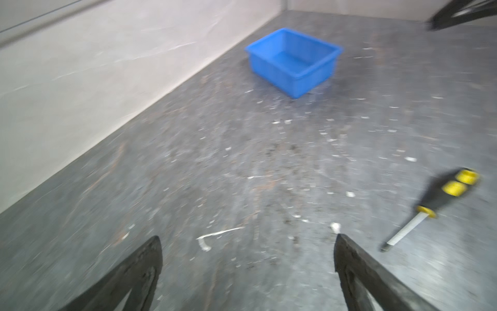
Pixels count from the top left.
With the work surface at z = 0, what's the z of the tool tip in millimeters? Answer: 160 mm
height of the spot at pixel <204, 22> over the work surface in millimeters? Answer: 97 mm
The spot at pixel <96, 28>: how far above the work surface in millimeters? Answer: 187 mm
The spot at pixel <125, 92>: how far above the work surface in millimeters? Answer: 59 mm
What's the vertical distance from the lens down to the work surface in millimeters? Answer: 263 mm
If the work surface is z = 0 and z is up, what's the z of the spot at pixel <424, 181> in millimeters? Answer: 0 mm
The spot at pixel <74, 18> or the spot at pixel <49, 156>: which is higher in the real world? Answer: the spot at pixel <74, 18>
